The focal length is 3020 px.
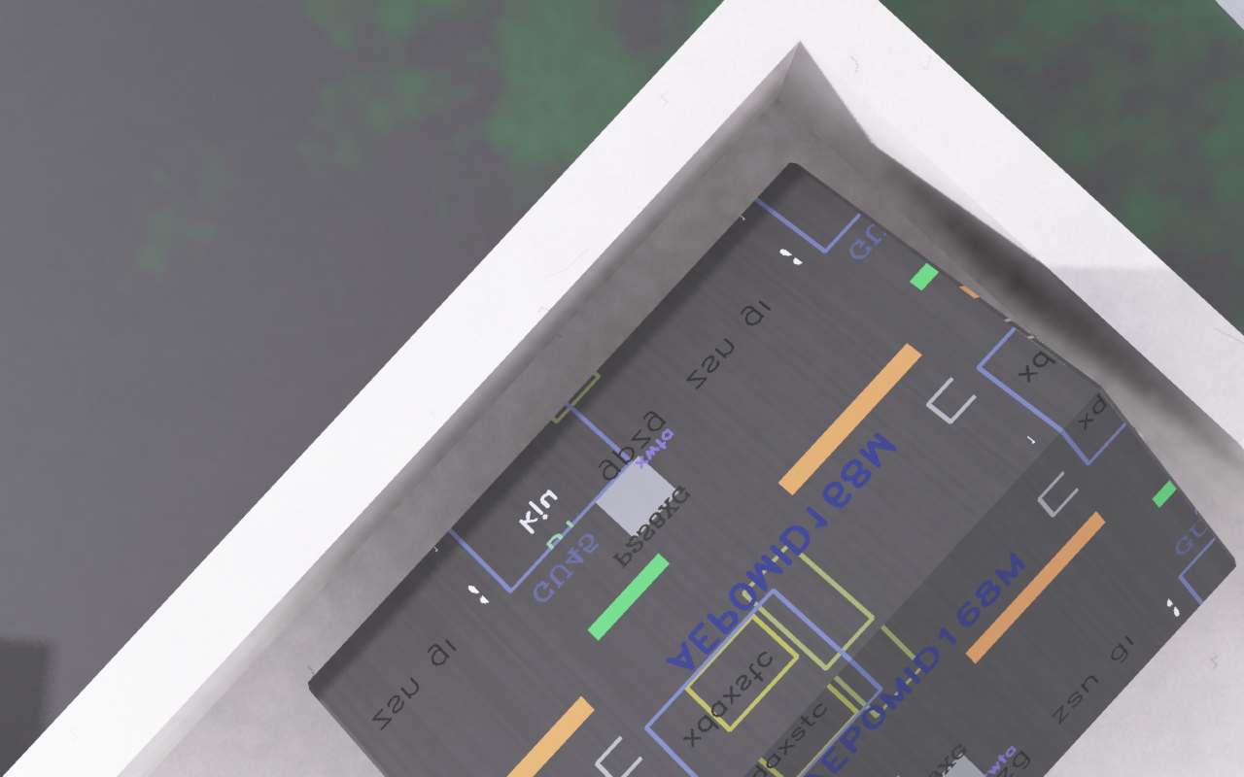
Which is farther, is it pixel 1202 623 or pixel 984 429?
pixel 1202 623

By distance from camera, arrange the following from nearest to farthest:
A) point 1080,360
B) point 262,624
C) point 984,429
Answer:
point 984,429 < point 262,624 < point 1080,360

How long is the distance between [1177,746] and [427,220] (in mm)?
171

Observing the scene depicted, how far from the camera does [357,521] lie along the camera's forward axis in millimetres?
500

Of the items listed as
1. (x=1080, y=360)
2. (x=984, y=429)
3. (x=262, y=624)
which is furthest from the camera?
(x=1080, y=360)

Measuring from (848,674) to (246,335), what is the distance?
0.158 metres

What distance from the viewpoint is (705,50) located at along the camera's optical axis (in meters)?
0.495

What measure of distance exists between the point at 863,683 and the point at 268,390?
5.95 inches

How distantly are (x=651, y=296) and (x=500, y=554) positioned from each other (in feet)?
0.253

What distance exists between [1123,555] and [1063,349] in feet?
0.233

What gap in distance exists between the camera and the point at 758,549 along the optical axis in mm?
482

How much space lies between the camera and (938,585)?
46.6 cm

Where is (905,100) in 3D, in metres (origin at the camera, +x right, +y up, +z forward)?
(0.046, 0.047, 0.495)

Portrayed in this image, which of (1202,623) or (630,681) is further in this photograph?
(1202,623)

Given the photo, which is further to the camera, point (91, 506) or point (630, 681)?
point (91, 506)

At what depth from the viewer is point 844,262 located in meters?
0.503

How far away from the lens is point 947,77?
0.495 meters

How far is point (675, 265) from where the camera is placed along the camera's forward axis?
56.6 cm

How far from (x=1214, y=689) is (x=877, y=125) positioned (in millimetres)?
133

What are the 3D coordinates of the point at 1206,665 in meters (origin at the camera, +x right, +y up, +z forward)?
(0.109, -0.052, 0.563)

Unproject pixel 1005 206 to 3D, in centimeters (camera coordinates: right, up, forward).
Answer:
(6.3, 3.0, 49.4)

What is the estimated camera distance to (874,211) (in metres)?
0.566

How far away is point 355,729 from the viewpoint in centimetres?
50.6
